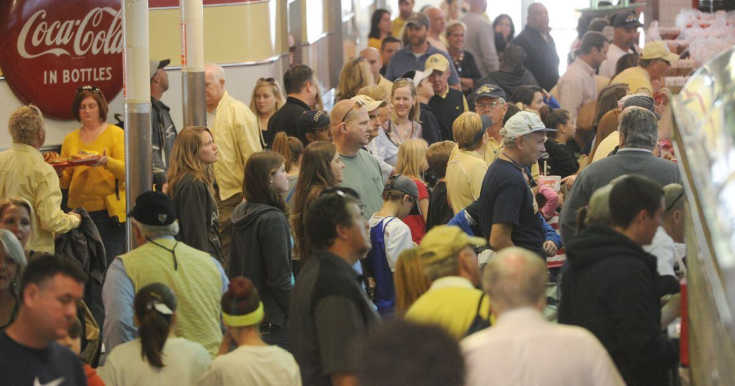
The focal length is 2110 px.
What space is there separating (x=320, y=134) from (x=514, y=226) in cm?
327

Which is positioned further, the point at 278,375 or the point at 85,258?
the point at 85,258

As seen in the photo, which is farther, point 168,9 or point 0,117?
point 168,9

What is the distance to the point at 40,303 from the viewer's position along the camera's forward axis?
7.09 metres

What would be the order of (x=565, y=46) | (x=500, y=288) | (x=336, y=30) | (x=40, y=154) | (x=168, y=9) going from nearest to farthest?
1. (x=500, y=288)
2. (x=40, y=154)
3. (x=168, y=9)
4. (x=336, y=30)
5. (x=565, y=46)

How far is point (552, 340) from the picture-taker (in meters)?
6.52

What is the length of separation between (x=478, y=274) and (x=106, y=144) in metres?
8.21

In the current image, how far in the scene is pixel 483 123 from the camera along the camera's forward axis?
15.0m

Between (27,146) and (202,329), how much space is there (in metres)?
4.66

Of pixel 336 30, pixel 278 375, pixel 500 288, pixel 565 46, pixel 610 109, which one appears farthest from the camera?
pixel 565 46

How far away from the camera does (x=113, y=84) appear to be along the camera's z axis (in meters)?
18.3

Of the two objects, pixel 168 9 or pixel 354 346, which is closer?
pixel 354 346

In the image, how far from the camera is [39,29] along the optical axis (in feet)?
57.4

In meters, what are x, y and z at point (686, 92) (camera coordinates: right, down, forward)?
(1.36, -0.43, 8.95)

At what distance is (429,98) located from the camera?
72.4 feet

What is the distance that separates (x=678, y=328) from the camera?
8.69m

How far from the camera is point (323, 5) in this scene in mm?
31859

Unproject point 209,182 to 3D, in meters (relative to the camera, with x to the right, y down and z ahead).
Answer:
(-1.01, -0.06, 13.48)

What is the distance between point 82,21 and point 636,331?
10.8 meters

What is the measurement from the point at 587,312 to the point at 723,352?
2.29 m

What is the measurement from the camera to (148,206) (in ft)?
32.7

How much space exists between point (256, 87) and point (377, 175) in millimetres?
5611

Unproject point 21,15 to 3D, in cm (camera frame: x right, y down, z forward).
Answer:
(-284, -146, 1730)
